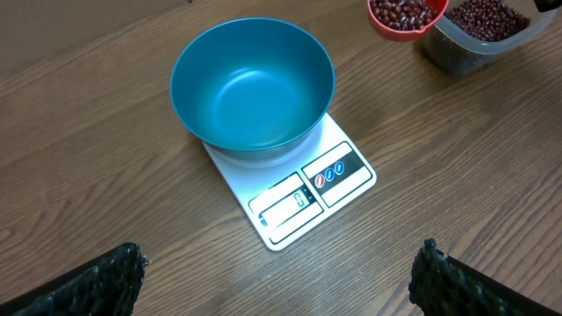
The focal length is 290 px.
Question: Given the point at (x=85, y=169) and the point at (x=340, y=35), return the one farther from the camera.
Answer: The point at (x=340, y=35).

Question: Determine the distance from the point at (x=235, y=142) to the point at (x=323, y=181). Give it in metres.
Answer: 0.111 m.

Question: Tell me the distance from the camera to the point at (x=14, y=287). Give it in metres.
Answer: 0.306 m.

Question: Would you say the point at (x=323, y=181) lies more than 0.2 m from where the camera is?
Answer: Yes.

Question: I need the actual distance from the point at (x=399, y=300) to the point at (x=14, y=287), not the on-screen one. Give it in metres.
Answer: 0.412 m.

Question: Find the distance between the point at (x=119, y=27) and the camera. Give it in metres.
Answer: 0.471 m.

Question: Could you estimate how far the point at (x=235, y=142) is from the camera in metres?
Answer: 0.330 m.

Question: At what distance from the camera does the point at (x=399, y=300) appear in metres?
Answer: 0.297 m.

